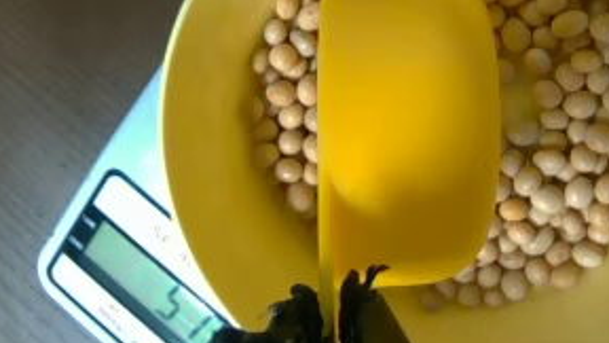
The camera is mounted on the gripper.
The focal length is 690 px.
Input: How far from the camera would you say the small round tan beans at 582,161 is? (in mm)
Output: 157
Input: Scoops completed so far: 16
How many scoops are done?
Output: 16 scoops have been completed so far.
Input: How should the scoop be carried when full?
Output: Keep it level and move slowly.
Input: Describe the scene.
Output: A yellow scoop is held over a yellow bowl containing many small, round tan beans. The bowl sits on a light-coloured digital scale with a display. A dark surface is visible in the upper left corner.
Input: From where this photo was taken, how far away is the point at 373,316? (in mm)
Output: 82
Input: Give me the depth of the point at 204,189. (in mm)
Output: 154
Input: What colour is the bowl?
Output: Yellow.
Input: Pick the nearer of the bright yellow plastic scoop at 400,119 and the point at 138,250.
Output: bright yellow plastic scoop at 400,119
